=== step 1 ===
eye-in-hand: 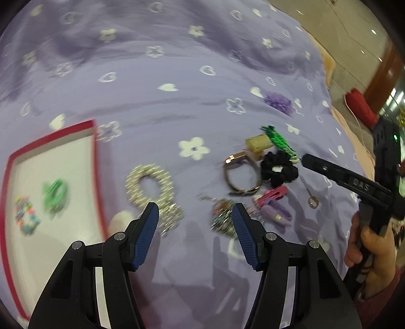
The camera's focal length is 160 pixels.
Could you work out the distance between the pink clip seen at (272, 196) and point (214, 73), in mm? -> 327
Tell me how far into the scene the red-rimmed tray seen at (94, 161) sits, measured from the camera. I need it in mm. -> 169
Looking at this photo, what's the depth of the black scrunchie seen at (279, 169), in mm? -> 219
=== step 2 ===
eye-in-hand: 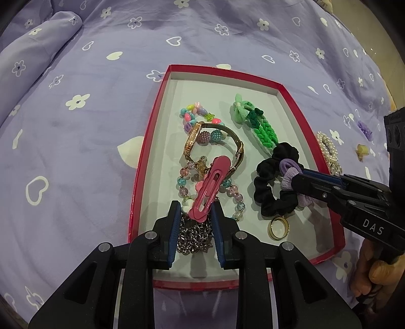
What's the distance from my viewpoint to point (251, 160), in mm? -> 167
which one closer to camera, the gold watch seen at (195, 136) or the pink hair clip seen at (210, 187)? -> pink hair clip
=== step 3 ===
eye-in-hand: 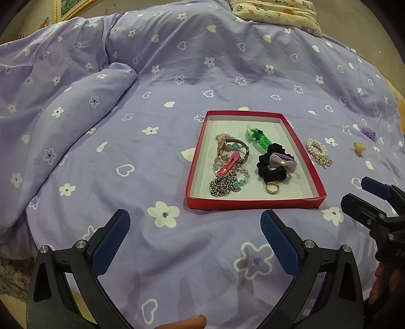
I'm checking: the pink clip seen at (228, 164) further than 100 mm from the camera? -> yes
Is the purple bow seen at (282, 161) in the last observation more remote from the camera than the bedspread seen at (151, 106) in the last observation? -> no
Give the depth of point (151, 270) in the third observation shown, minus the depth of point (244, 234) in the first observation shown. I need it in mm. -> 62
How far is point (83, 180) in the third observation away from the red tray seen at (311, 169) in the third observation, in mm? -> 444
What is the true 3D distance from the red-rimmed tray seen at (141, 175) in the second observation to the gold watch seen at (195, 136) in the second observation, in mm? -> 61
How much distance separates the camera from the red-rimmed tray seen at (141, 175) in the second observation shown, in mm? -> 126
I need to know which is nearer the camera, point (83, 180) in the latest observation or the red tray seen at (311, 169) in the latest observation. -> red tray seen at (311, 169) in the latest observation
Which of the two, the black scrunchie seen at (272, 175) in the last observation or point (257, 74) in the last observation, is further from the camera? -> point (257, 74) in the last observation
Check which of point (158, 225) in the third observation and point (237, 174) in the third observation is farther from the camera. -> point (237, 174) in the third observation
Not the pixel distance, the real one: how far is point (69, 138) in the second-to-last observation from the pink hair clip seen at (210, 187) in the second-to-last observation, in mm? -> 182
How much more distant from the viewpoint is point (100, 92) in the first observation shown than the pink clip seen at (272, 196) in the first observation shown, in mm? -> 46
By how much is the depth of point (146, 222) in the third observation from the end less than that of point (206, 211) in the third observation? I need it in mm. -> 119
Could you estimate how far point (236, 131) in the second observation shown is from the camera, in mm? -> 188
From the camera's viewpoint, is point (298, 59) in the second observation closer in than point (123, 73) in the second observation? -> no
